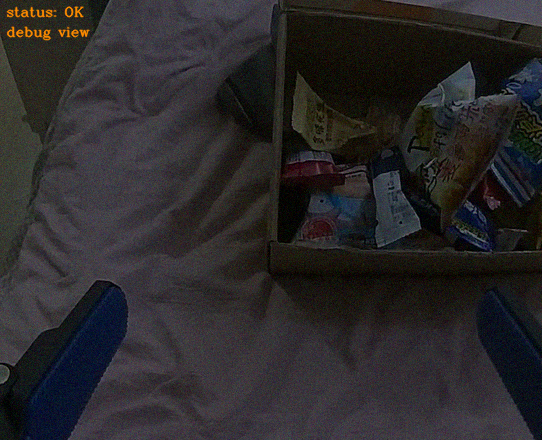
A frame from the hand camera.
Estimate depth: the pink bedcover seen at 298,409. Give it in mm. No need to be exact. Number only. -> 245
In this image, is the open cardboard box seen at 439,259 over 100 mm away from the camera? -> Yes.
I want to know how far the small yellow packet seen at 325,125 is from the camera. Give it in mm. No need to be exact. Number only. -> 326
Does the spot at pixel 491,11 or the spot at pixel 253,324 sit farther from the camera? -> spot at pixel 491,11
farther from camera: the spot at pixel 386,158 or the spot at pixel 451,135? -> spot at pixel 386,158
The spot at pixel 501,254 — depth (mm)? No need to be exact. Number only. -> 239
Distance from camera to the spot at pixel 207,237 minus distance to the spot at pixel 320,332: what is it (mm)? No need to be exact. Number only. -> 47
